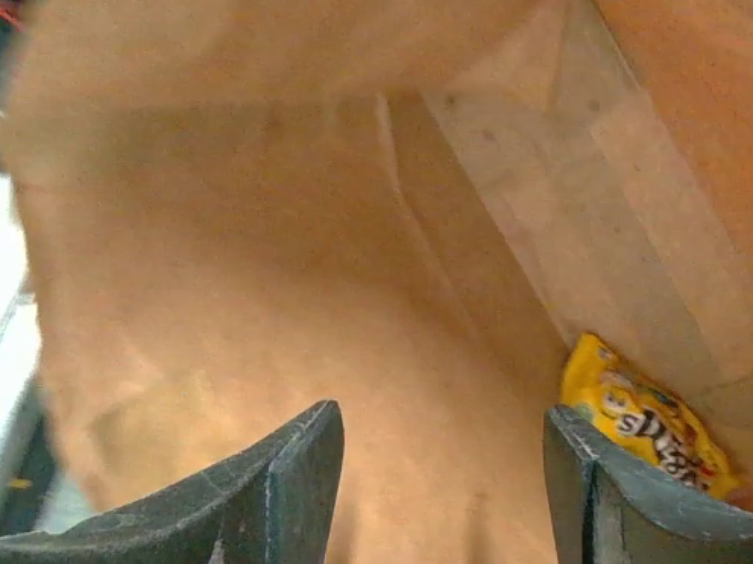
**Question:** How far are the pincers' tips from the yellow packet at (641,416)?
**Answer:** 0.217 meters

